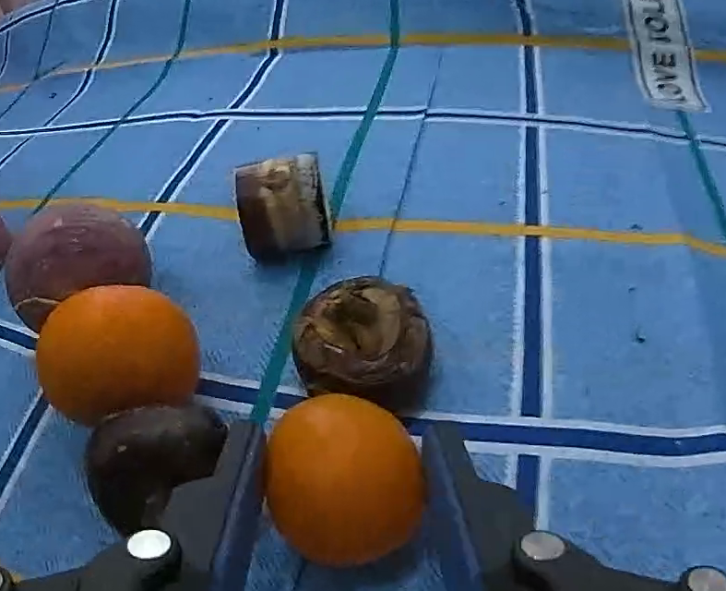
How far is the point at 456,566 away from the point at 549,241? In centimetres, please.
12.8 centimetres
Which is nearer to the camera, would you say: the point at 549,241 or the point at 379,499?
the point at 379,499
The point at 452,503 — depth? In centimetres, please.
9.2 centimetres
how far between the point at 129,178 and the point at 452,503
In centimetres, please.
22.9 centimetres
